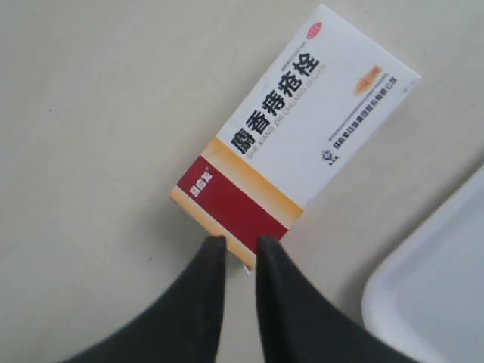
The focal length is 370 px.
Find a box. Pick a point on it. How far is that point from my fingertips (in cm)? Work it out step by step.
Where the fingertips would meet: pixel (245, 263), depth ≈ 12.0 cm
Box: pixel (292, 136), depth ≈ 18.6 cm
Forward = object depth - fingertip depth = 18.6 - 12.0 = 6.6 cm
Right of the fingertips ≈ 2.4 cm
Down from the fingertips ≈ -4.6 cm
Straight-line distance = √(forward² + right² + down²) = √(6.6² + 2.4² + (-4.6)²) = 8.4 cm
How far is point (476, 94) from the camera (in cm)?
19.8
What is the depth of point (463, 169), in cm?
20.0
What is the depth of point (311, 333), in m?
0.068
